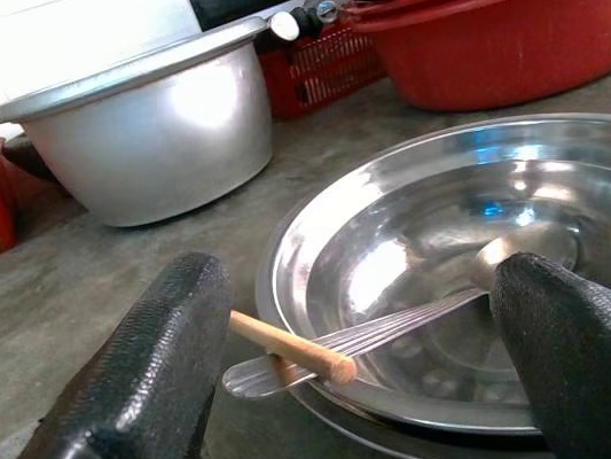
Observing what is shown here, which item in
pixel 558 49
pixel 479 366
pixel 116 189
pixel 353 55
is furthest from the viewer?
pixel 353 55

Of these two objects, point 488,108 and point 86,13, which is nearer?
point 488,108

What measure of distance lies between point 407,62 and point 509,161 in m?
0.216

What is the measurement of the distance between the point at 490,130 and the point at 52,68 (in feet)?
2.062

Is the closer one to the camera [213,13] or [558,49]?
[558,49]

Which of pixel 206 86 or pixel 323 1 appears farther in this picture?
pixel 323 1

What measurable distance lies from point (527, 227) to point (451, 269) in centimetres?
3.5

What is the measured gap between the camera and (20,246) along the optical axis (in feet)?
1.532

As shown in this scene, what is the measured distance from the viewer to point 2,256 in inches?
18.00

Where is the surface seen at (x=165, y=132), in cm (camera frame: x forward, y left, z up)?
(33.9, 10.1, 7.0)

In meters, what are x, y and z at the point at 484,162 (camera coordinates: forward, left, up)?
(0.200, -0.079, 0.029)

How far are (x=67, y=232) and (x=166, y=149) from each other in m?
0.183

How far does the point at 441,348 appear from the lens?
15.6 cm

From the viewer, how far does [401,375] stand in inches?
5.92

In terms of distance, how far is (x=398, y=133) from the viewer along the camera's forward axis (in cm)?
39.7

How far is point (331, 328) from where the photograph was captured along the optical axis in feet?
0.544

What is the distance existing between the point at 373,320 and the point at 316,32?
40.9 centimetres

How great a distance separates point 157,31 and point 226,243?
494mm

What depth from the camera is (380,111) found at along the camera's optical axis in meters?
0.472

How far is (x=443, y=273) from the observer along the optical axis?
7.36 inches

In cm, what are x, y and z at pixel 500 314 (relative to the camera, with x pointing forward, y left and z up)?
(9.8, -4.2, -1.9)

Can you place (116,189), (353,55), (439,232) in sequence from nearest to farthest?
(439,232) → (116,189) → (353,55)

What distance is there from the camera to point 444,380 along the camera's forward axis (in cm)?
14.7
